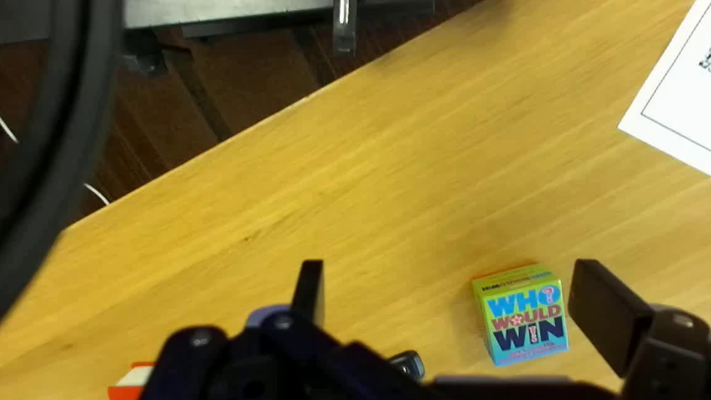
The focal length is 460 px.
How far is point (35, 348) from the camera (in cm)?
55.5
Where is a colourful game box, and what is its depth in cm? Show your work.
Pixel: (518, 293)
Opposite edges: (513, 269), (533, 358)
Size in pixels = √((533 − 513)² + (358 − 269)²) = 91 px
True size ≈ 10.4 cm
Depth = focal length × true size ÷ size in pixels = 460 × 10.4 ÷ 91 = 52.6 cm
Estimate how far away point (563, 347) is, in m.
0.525
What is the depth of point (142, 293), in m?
0.537
